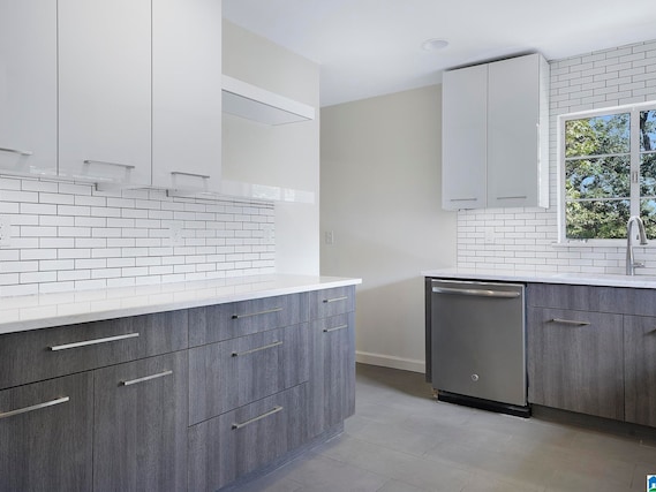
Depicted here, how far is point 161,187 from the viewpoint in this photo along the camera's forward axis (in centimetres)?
218

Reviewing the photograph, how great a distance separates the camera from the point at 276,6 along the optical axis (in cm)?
281

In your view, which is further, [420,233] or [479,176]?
[420,233]

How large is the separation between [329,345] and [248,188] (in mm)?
1004

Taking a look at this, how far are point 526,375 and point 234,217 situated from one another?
7.28ft

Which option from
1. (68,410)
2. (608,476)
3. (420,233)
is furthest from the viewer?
(420,233)

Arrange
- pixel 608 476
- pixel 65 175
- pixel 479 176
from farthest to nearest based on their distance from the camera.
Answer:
pixel 479 176, pixel 608 476, pixel 65 175

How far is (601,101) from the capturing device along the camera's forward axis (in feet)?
11.6

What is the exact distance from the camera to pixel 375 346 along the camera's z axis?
15.3 ft

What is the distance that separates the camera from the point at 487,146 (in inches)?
145

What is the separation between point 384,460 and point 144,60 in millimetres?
2327

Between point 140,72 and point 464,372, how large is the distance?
111 inches

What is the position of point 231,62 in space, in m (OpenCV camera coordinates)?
(-0.62, -1.17, 3.03)

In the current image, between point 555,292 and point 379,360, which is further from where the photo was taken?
point 379,360

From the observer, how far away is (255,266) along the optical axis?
3222 millimetres

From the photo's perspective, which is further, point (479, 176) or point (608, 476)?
point (479, 176)

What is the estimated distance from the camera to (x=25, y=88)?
1.67m

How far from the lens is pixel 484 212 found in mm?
4034

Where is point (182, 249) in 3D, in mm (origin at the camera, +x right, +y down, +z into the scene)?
(-836, 20, 2723)

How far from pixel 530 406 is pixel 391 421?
987 millimetres

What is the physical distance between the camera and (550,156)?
374 centimetres

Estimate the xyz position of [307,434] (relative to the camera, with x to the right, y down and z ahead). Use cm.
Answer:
(-11, 103, 259)

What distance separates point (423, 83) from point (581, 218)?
1747 mm
